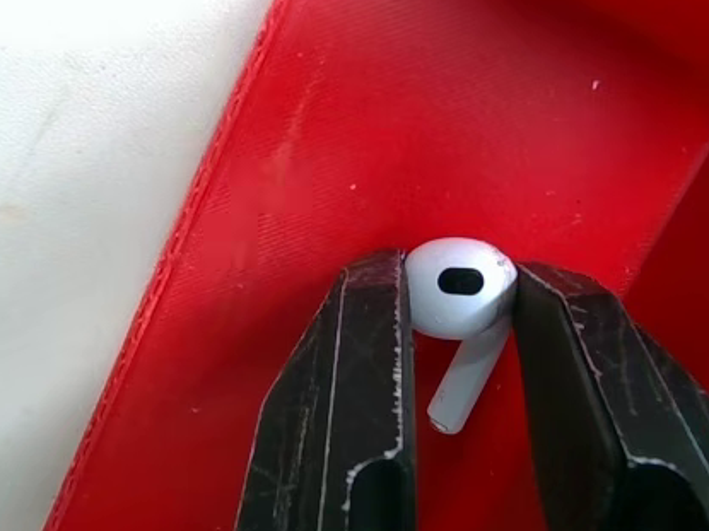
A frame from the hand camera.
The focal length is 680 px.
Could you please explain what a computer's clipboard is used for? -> It temporarily holds copied or cut content so that it can be pasted elsewhere.
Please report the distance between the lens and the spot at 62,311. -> 10.2 cm
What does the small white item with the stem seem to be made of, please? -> It seems to be made of smooth, glossy plastic.
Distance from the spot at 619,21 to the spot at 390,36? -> 3.3 cm
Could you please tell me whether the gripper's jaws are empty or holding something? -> Holding something
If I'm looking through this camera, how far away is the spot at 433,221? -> 10.3 cm
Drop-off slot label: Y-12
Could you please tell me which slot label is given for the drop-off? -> Slot Y-12
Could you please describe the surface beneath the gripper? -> It is a red, fabric-like surface with a stitched edge, next to a white area.
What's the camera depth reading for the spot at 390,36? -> 9.3 cm
